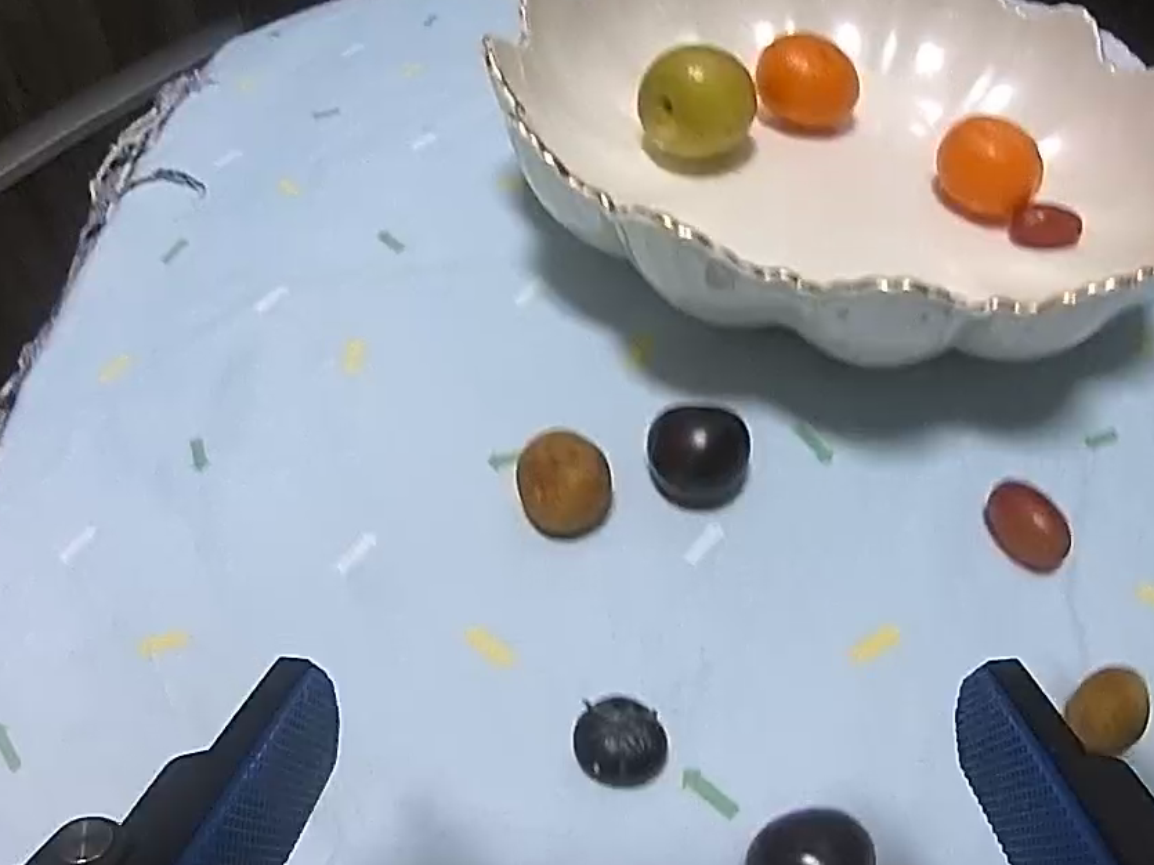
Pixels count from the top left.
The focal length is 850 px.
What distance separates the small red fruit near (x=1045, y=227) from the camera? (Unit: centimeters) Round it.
30 centimeters
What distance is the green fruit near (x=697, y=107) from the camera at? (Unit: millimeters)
308 millimeters
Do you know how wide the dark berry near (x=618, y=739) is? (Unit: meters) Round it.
0.02 meters
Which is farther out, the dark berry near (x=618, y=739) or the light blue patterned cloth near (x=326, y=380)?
the light blue patterned cloth
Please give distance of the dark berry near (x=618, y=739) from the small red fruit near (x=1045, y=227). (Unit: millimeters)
249 millimeters
